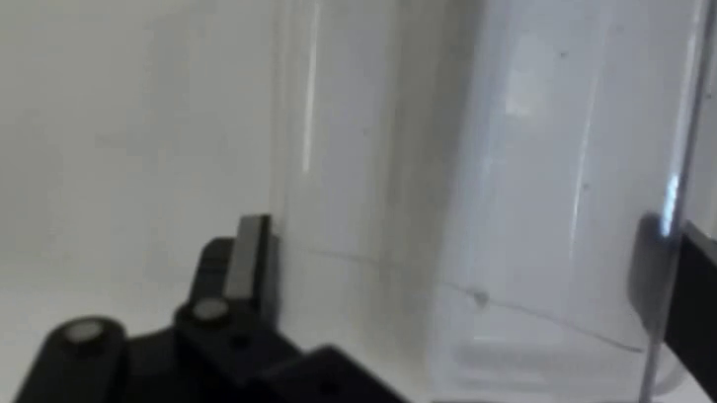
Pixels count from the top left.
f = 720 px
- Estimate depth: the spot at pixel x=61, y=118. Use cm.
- 23.3 cm.
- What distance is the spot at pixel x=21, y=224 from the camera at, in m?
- 0.243 m.
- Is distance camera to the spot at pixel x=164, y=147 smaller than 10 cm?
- No.
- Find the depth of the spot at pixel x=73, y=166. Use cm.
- 23.9 cm.
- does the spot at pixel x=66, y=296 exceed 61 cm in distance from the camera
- No.
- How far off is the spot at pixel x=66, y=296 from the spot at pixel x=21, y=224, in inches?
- 1.2 in.
